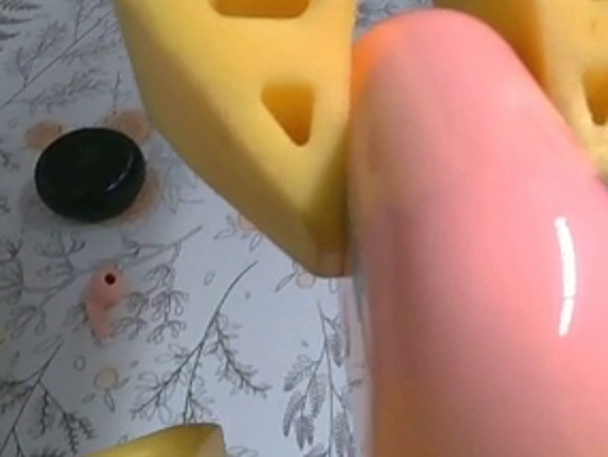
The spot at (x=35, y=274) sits 37.4cm from the camera.
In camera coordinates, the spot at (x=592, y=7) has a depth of 8.1cm.
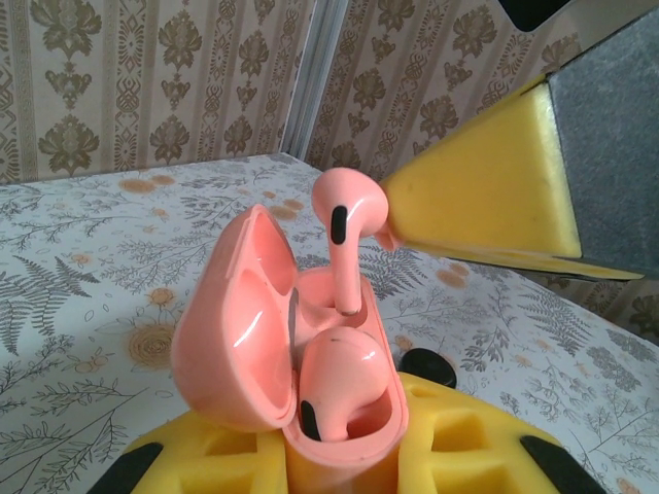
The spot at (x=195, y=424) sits 6.8cm from the camera.
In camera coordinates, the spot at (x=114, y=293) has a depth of 32.2cm.
